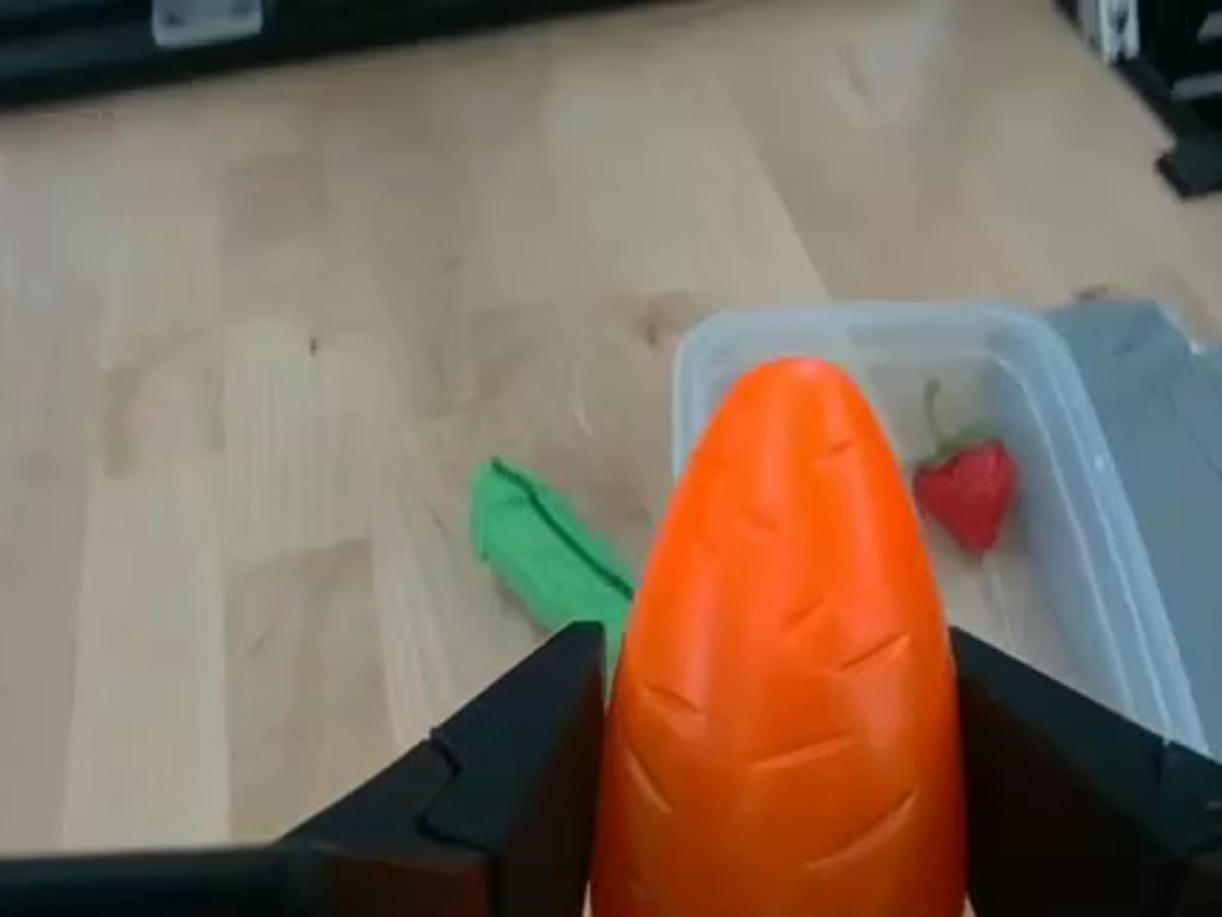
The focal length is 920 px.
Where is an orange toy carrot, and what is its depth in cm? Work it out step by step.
Position in the image: (780, 836)
Endpoints: (616, 687), (952, 687)
Size in pixels = 952 − 616 = 336 px
True size ≈ 3.2 cm
Depth = focal length × true size ÷ size in pixels = 920 × 3.2 ÷ 336 = 8.8 cm
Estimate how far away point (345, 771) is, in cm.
26.4
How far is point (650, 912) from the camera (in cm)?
8.2
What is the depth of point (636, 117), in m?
0.426
